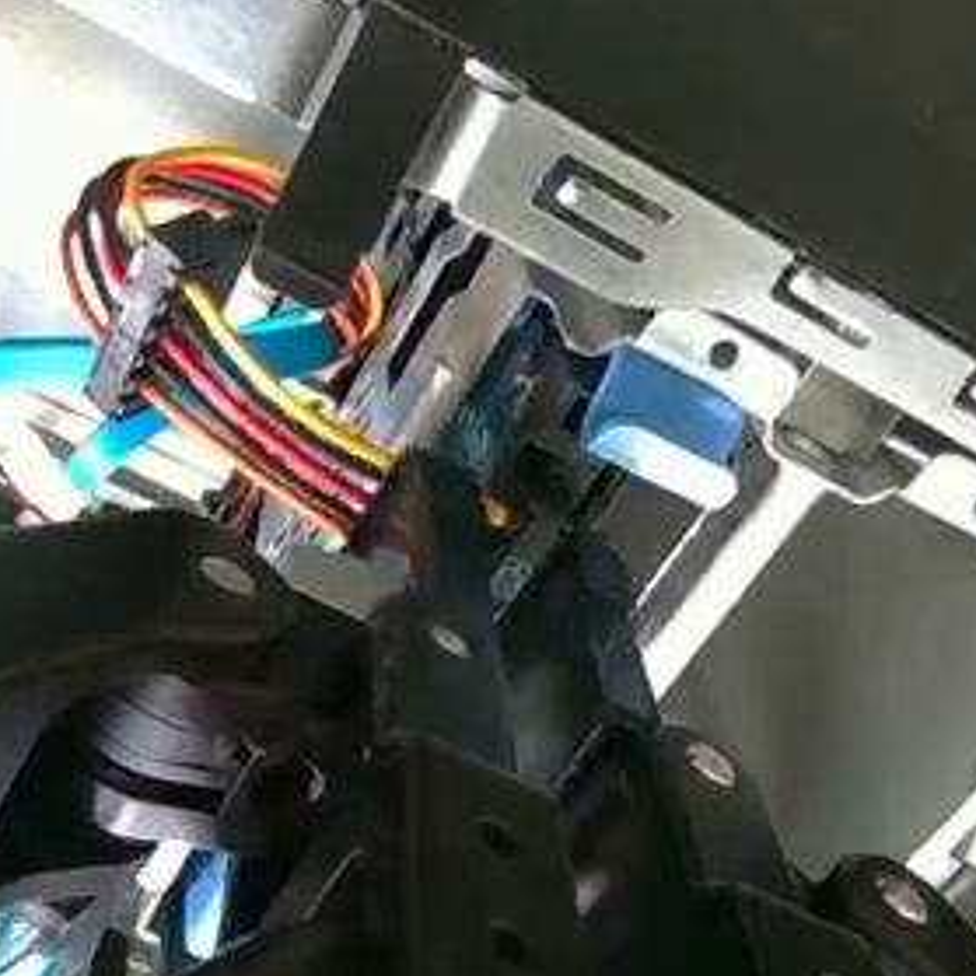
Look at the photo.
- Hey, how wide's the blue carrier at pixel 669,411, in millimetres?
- about 16 millimetres
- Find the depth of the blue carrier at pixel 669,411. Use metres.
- about 0.144 metres
